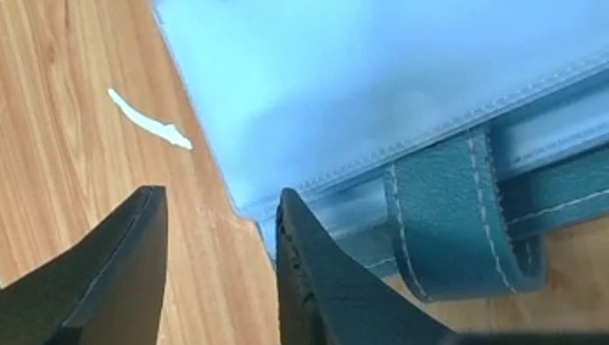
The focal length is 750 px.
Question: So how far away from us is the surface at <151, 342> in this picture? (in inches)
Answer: The camera is 5.1 in from the surface at <151, 342>.

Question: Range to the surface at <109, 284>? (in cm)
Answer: 9.4 cm or so.

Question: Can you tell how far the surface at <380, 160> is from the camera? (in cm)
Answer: It's 13.5 cm away.

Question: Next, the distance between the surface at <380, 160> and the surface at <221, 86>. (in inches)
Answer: ~1.6 in

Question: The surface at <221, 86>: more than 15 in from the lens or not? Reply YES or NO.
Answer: NO

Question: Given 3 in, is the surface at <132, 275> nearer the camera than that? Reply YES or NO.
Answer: NO

